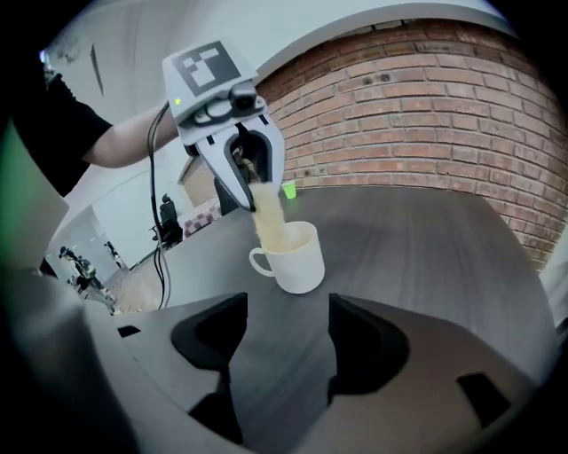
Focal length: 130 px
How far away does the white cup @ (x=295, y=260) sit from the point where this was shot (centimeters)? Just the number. 18.3
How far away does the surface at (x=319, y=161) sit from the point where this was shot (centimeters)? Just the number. 65.7
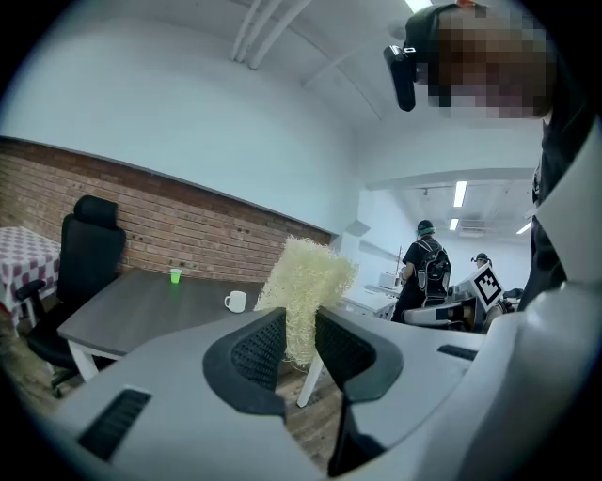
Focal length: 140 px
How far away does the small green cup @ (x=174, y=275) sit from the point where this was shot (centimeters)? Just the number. 74.5
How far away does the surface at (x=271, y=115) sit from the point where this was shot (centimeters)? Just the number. 112.5
